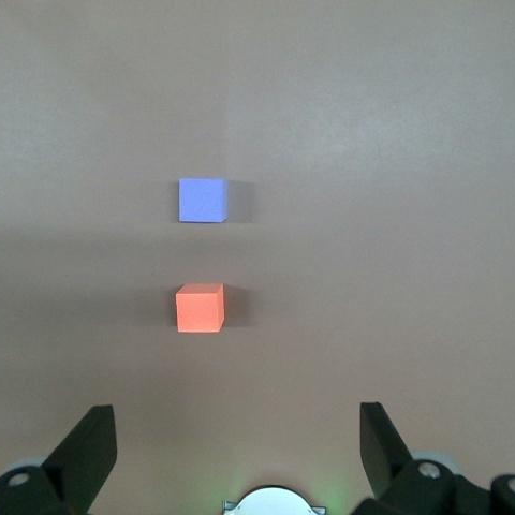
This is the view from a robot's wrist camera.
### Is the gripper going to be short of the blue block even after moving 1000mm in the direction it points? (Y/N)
N

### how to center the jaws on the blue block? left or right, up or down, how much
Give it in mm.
left: 74mm, then up: 99mm

